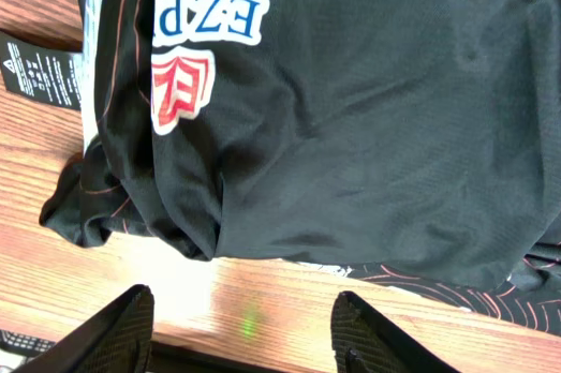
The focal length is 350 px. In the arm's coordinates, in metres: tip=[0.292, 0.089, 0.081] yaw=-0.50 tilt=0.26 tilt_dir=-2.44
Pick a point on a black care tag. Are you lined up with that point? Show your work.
Black care tag: at (38, 68)
Going straight down, the gripper lands at: (258, 164)
Offset right in the image: about -0.096 m
Offset up in the image: about 0.028 m
Image right, in the arm's axes = (cos(yaw), sin(yaw)) = (cos(-0.50), sin(-0.50)) = (0.878, -0.479)
Image up, in the arm's axes = (-sin(yaw), cos(yaw)) = (0.479, 0.878)
Move = offset right * image right + offset up * image up = -0.096 * (0.878, -0.479) + 0.028 * (0.479, 0.878) = (-0.071, 0.071) m
Target = tip + move = (0.292, 0.089) + (-0.071, 0.071) = (0.221, 0.160) m
Distance to move = sqrt((-0.071)^2 + 0.071^2) = 0.100 m
Lined up (within 0.02 m)? 0.100 >= 0.02, so no
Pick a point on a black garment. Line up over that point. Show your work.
Black garment: at (379, 147)
Going straight down, the gripper lands at: (258, 164)
Offset right in the image: about 0.050 m
Offset up in the image: about 0.002 m
Image right, in the arm's axes = (cos(yaw), sin(yaw)) = (cos(-0.50), sin(-0.50)) = (0.878, -0.479)
Image up, in the arm's axes = (-sin(yaw), cos(yaw)) = (0.479, 0.878)
Move = offset right * image right + offset up * image up = 0.050 * (0.878, -0.479) + 0.002 * (0.479, 0.878) = (0.045, -0.022) m
Target = tip + move = (0.292, 0.089) + (0.045, -0.022) = (0.337, 0.067) m
Distance to move = sqrt(0.045^2 + (-0.022)^2) = 0.050 m
Lined up before the move (within 0.02 m)? 0.050 >= 0.02, so no
